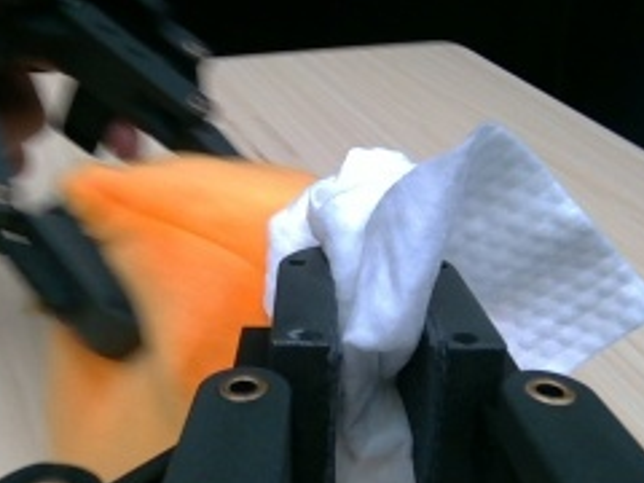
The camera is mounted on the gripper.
| the spot at (312, 210) camera depth | 10.3cm |
| range the spot at (548, 25) to the spot at (38, 368) | 145.0cm |
| the spot at (312, 210)–the spot at (309, 229) distance | 0.5cm |
| the spot at (151, 44) depth value | 18.2cm |
| closest between the spot at (105, 425) and the spot at (538, 213) | The spot at (538, 213) |
| measured distance the spot at (151, 44) to the spot at (538, 213) | 13.3cm |
| the spot at (548, 25) distance from lens | 140.6cm |
| sensor-to-spot at (38, 368) distance | 24.4cm |
